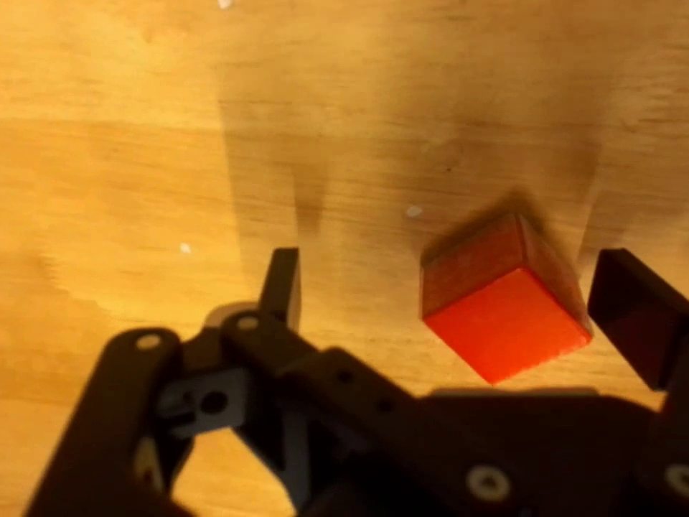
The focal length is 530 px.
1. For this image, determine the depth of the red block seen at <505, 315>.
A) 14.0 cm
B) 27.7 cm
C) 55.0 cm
A
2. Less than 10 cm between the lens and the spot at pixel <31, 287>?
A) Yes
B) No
B
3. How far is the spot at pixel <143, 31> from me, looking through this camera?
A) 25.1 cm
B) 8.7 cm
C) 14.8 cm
C
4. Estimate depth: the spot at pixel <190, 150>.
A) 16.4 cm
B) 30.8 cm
A
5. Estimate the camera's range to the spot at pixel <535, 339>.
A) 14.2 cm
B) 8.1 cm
A
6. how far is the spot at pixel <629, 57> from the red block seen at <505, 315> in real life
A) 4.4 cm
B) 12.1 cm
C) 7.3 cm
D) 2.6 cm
C
